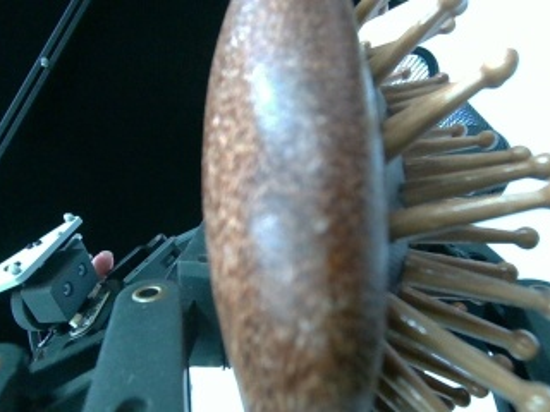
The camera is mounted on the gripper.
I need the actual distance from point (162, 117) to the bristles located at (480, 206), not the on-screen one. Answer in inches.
That's roughly 51.1 in.
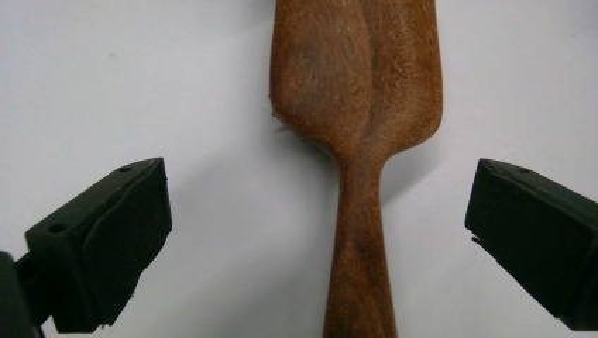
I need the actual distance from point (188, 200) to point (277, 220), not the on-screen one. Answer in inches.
That's roughly 1.7 in.
